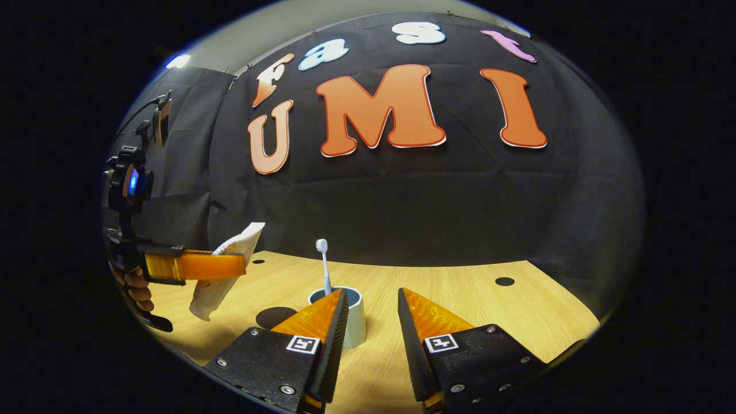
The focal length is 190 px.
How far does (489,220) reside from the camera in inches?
16.90

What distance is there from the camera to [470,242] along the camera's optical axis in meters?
0.47

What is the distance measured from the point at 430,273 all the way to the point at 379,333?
0.883 feet

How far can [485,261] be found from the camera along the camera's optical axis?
46.0 centimetres

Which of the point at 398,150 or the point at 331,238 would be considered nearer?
the point at 398,150

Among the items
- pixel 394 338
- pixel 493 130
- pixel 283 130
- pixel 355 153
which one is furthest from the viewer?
pixel 283 130

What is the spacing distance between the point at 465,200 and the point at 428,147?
187 mm

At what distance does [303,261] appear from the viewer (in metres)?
0.63

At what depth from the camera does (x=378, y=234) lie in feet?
1.83

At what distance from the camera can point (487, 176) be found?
399 millimetres

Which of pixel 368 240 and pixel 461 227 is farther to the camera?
pixel 368 240

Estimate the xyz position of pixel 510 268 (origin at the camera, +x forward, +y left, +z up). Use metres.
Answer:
(0.388, -0.403, -0.183)

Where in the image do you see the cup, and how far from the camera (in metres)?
(355, 321), 0.207 metres

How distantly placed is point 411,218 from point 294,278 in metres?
0.40

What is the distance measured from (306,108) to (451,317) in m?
0.70

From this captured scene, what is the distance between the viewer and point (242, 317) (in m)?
0.26

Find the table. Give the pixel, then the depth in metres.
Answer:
(459, 292), 0.344 metres

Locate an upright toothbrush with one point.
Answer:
(324, 264)

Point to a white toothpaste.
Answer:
(215, 294)

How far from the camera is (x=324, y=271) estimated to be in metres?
0.54

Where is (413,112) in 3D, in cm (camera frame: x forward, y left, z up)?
(41.5, -11.6, 29.9)
